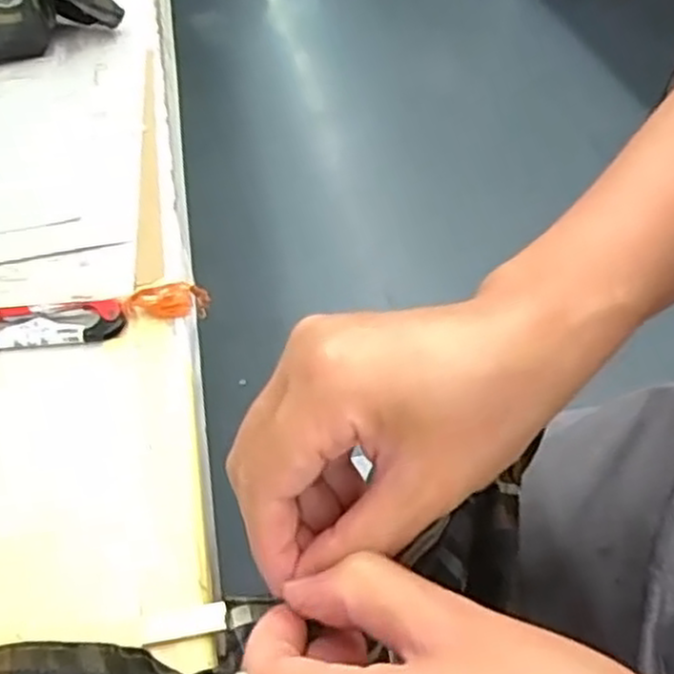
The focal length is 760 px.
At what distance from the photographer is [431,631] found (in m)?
0.203

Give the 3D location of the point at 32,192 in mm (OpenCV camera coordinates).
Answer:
(-164, -78, 396)

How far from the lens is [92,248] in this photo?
0.369m

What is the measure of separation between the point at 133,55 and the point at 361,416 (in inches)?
14.66

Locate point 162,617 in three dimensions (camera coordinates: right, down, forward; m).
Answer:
(-0.058, 0.092, 0.248)

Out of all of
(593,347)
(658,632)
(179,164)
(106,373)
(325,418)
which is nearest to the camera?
(325,418)

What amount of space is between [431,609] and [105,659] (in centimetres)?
9.5

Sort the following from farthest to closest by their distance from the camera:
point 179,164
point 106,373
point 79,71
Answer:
point 79,71, point 179,164, point 106,373

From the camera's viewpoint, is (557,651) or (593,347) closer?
(557,651)

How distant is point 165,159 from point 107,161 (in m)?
0.033

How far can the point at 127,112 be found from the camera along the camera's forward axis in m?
0.444

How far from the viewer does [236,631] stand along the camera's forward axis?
0.246 metres

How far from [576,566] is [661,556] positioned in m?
0.063

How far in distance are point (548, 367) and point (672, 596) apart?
0.706ft

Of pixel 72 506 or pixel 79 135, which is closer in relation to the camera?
pixel 72 506

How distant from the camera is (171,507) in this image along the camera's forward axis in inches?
11.25

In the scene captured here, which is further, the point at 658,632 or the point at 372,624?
the point at 658,632

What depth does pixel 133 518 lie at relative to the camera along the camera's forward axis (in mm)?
281

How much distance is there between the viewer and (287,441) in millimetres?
224

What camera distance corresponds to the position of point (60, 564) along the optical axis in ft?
0.867

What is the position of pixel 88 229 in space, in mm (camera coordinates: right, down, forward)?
(-127, -55, 376)

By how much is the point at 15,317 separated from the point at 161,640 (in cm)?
16.6

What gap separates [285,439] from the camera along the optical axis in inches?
8.85
